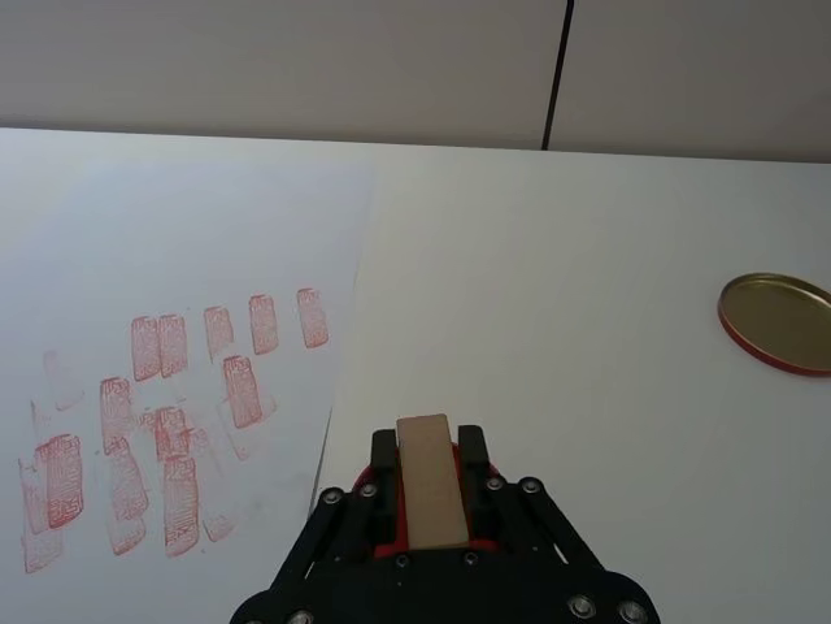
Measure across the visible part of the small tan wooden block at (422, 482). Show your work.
Real span ≈ 1.6 cm
Endpoints: (404, 485), (456, 479)
Apparent span = √((456 − 404)² + (485 − 479)²) = 52 px
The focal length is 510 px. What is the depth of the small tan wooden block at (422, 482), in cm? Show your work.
Distance = focal length × real span / apparent span = 510 × 1.6 / 52 = 15.7 cm
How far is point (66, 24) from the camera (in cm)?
34.1
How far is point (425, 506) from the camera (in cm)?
15.1
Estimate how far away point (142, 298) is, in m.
0.278
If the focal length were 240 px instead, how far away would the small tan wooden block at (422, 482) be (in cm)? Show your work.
Distance = focal length × real span / apparent span = 240 × 1.6 / 52 = 7.4 cm
